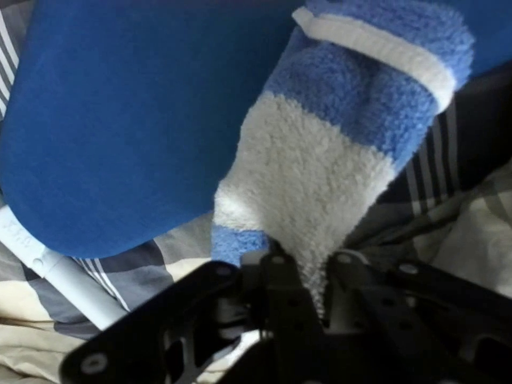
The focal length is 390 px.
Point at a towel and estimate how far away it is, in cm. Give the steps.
Location: (370, 72)
Endpoints: (258, 97), (401, 167)
Apparent size = √((401 - 258)² + (167 - 97)²) = 159 px
Physical size ≈ 6.5 cm
Distance = focal length · physical size / apparent size = 390 · 6.5 / 159 = 15.9 cm
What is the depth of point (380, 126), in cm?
14.8
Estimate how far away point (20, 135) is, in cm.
28.4
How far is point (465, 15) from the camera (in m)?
0.213
